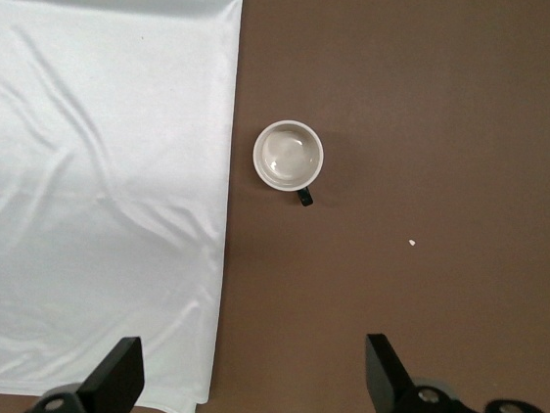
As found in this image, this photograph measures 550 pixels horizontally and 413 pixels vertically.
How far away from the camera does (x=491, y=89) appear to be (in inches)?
22.08

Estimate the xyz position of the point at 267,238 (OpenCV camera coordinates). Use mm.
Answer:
(-12, 52, 618)

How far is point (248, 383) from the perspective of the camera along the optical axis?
2.178 feet

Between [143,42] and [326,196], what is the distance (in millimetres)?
367

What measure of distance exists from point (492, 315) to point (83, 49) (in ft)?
2.566

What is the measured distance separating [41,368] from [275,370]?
416 millimetres

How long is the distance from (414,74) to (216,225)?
385 mm

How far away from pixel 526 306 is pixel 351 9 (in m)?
0.552

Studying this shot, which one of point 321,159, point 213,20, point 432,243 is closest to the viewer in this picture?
point 321,159

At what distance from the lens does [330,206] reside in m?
0.604

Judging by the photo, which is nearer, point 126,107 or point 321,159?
point 321,159

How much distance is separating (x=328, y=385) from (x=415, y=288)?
22.7cm

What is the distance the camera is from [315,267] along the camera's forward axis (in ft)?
2.041

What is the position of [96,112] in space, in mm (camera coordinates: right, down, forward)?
(-281, -149, 595)

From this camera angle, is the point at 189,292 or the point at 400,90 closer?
the point at 400,90

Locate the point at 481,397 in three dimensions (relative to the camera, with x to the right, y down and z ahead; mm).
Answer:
(358, 332, 649)

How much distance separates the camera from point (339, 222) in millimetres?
608

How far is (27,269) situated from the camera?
0.645 meters

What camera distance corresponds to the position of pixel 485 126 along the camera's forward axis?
571 millimetres

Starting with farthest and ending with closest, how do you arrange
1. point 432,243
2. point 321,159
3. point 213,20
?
1. point 432,243
2. point 213,20
3. point 321,159

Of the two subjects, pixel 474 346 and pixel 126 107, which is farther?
pixel 474 346

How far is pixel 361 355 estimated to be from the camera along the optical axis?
64.5cm

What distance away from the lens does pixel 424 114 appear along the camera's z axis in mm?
572
